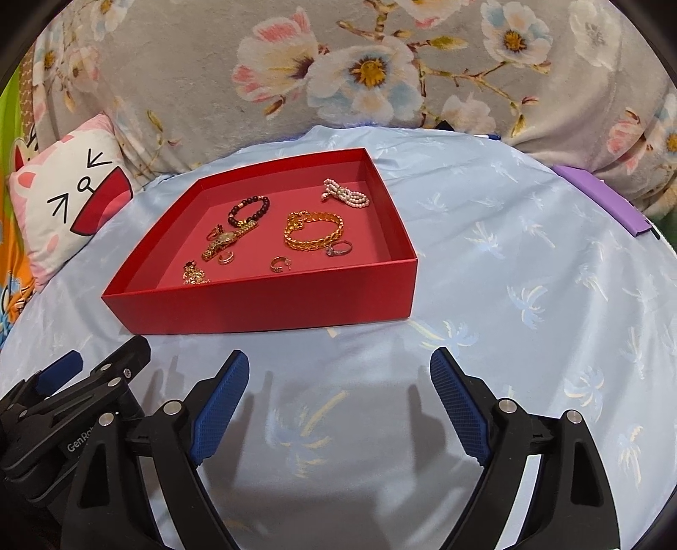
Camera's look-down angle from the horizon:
42 degrees
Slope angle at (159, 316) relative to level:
90 degrees
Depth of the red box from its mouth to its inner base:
0.05 metres
